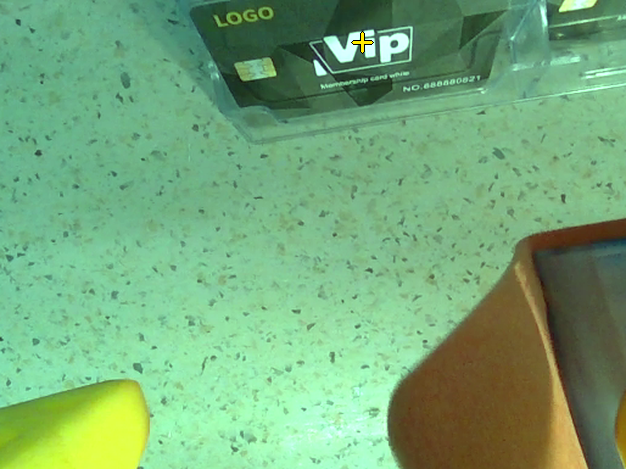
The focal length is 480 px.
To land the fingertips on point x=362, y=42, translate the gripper 1 centimetre to the left, 6 centimetres up and 8 centimetres forward.
